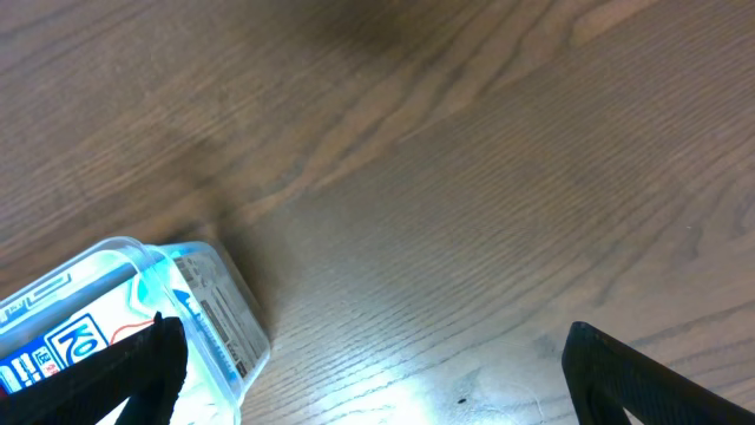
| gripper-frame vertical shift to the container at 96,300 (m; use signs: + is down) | 0.105 |
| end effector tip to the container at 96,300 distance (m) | 0.278 |
